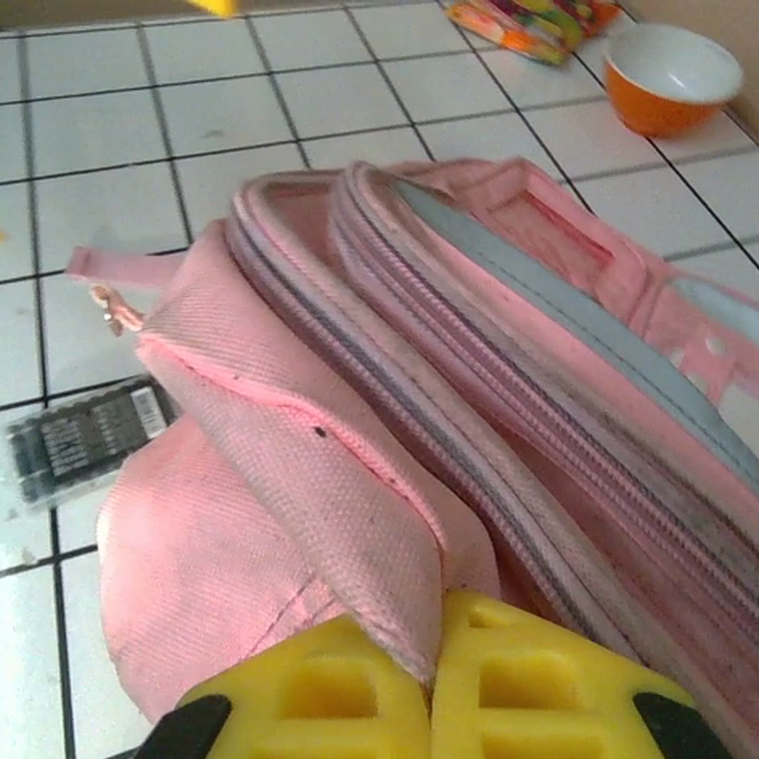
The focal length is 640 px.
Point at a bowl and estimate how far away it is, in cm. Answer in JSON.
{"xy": [671, 76], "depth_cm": 56.6}
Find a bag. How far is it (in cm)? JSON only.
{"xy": [621, 539], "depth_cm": 15.0}
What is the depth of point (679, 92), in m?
0.563
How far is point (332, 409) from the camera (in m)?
0.093
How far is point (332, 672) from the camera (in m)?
0.072
